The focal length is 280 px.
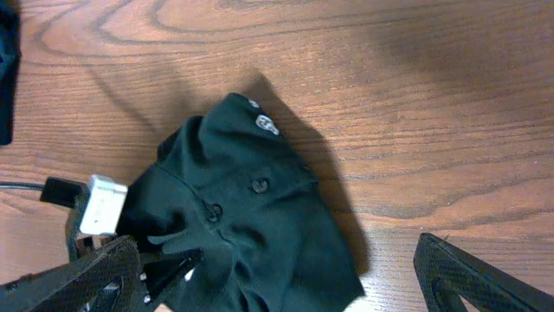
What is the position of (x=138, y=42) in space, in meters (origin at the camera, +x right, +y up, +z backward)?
(-0.167, 0.138, -0.344)

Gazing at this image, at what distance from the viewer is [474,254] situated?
8.94 inches

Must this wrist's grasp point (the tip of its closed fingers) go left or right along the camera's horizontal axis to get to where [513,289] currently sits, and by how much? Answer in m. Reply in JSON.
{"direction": "right", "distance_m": 0.054}

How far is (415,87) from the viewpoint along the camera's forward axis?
0.246 m

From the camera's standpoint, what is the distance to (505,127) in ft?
0.735

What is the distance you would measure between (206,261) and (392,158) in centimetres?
20.7

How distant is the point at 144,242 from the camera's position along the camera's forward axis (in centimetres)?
27.1

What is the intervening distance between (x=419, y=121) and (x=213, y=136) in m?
0.183

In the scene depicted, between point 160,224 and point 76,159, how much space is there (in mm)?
188

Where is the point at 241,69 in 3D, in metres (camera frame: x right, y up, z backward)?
(-0.036, 0.091, -0.299)

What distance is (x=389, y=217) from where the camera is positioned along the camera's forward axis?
0.248 meters

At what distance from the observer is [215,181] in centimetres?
25.6

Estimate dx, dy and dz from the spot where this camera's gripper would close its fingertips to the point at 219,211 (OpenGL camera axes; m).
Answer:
(-0.049, -0.016, -0.158)

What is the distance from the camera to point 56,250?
0.373 m

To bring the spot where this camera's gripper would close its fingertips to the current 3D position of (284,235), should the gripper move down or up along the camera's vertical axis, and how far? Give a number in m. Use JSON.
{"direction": "down", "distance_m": 0.035}

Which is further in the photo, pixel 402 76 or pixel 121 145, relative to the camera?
pixel 121 145

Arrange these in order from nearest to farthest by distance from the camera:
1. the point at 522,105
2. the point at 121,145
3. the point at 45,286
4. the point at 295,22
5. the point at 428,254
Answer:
the point at 45,286, the point at 428,254, the point at 522,105, the point at 295,22, the point at 121,145

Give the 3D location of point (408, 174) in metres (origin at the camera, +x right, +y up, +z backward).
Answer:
(0.117, -0.017, -0.245)

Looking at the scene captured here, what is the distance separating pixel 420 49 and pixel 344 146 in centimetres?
10.6

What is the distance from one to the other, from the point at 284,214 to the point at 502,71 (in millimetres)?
214

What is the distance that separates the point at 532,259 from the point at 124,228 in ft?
1.153

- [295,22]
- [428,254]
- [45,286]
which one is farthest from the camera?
[295,22]

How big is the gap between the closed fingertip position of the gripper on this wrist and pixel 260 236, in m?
0.159

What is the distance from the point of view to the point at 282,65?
285mm

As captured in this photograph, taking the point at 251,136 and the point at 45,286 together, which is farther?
the point at 251,136

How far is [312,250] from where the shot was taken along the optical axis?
24.5 cm

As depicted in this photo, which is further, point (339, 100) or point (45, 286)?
point (339, 100)
